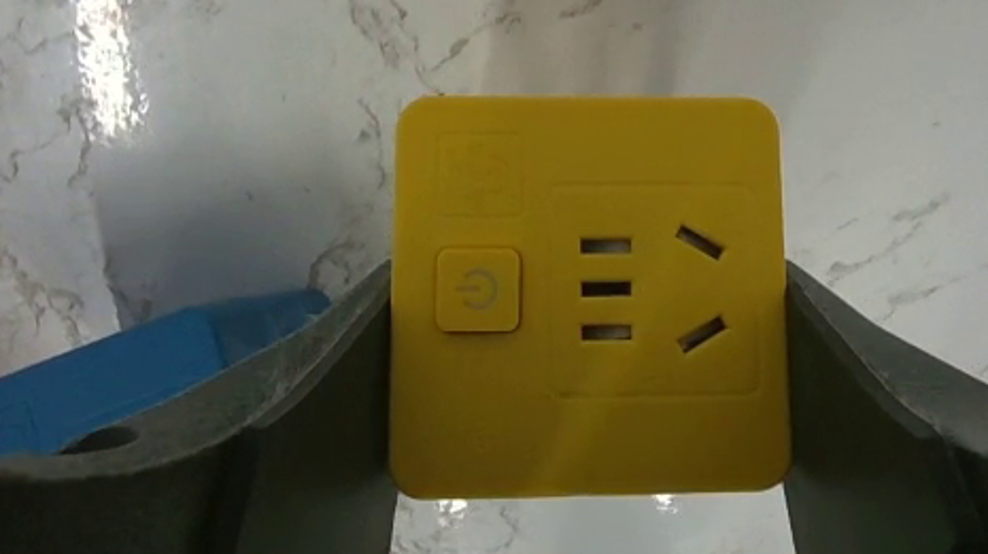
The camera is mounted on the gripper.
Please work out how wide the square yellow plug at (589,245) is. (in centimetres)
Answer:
5.8
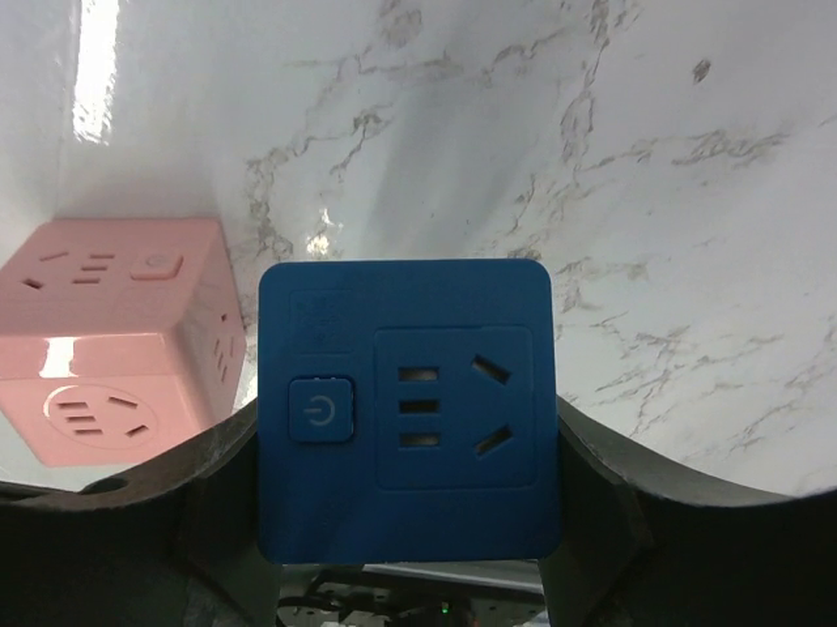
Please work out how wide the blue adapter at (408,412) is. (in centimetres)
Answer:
5.8
